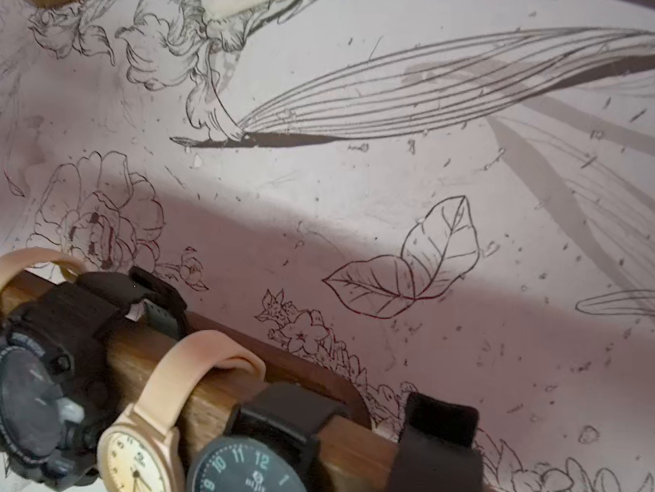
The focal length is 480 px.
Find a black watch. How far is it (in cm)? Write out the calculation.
Position in the image: (50, 402)
Opposite edges: (4, 326), (114, 392)
Apparent size = √((114 - 4)² + (392 - 326)²) = 128 px
True size ≈ 4.1 cm
Depth = focal length · true size / apparent size = 480 · 4.1 / 128 = 15.4 cm
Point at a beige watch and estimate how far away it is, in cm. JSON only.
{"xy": [139, 443], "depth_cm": 14.2}
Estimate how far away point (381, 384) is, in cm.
20.3
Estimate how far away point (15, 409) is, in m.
0.162
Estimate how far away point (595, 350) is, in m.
0.170
